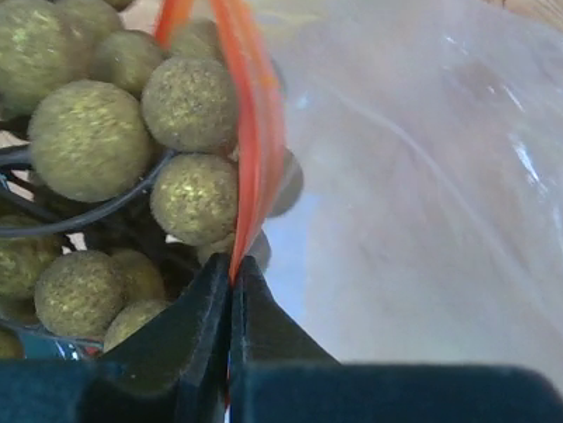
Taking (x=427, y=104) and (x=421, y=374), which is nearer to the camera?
(x=421, y=374)

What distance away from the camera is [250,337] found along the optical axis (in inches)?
3.49

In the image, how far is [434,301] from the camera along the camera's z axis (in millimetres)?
326

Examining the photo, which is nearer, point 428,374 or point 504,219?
point 428,374

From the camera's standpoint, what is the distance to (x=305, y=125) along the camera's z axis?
349mm

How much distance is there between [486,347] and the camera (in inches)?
12.47

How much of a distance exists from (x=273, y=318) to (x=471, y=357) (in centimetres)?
25.4

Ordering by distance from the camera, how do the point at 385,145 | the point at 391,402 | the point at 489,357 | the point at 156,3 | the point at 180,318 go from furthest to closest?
the point at 156,3 > the point at 385,145 > the point at 489,357 > the point at 180,318 > the point at 391,402

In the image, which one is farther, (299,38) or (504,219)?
(299,38)

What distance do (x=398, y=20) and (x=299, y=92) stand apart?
0.08 meters

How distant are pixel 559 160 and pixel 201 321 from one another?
0.28 meters

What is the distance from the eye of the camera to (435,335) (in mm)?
323

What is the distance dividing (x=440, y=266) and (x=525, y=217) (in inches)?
2.19

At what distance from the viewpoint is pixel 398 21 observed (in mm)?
361

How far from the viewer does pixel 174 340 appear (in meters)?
0.09

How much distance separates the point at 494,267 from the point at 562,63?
0.13 m

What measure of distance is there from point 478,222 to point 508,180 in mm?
30

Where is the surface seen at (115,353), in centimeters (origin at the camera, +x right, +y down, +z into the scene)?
(-2.5, 2.1, 8.2)

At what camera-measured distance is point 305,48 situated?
1.192ft

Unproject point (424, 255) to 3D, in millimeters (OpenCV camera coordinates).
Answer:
(85, 26, 331)

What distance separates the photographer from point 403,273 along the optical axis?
0.33 m

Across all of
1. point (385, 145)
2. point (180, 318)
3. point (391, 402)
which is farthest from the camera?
point (385, 145)

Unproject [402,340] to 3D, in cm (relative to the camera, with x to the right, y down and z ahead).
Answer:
(7.1, 7.6, 32.6)
